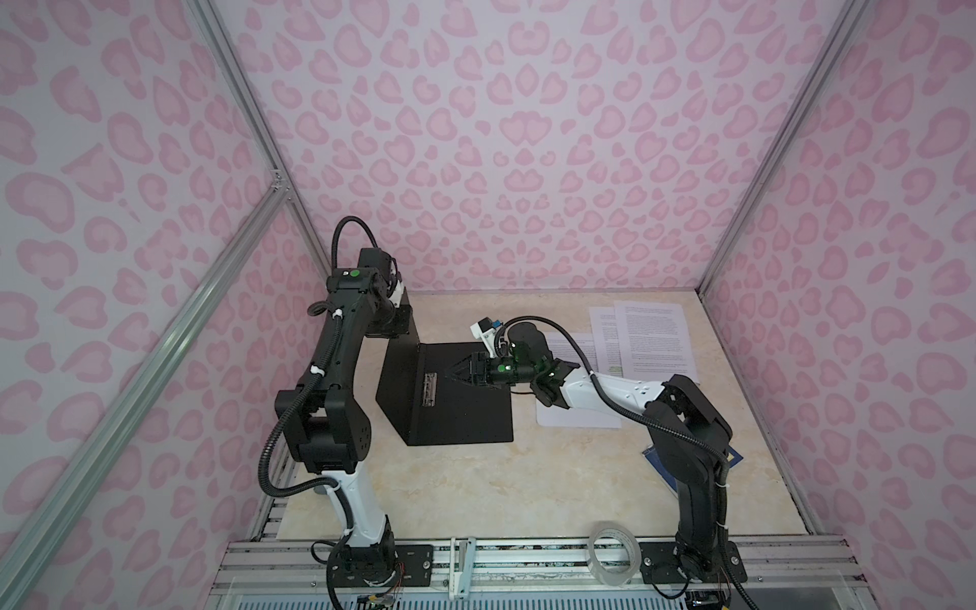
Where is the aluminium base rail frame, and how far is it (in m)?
(819, 574), 0.742 m
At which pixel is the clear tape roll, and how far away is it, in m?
(608, 578), 0.716 m
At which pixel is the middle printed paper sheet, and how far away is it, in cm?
(608, 353), 107.9 cm
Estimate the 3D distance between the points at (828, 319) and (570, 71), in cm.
76.6
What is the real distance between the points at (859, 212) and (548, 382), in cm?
69.3
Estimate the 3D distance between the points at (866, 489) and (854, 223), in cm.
52.0
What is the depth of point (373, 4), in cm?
71.8
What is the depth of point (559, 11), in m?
0.728
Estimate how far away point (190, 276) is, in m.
0.695
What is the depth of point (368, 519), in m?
0.612
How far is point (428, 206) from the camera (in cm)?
103.1
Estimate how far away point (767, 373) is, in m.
1.007
